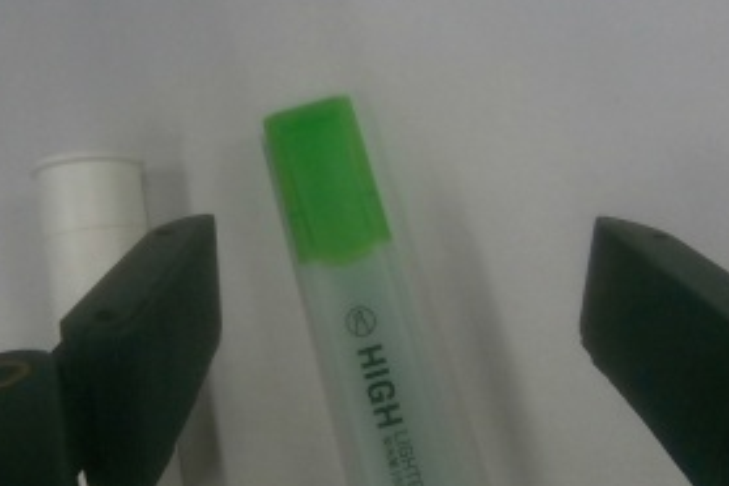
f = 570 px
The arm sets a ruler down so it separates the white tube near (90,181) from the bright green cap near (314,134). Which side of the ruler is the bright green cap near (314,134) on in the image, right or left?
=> right
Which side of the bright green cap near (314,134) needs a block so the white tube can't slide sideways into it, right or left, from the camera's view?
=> left
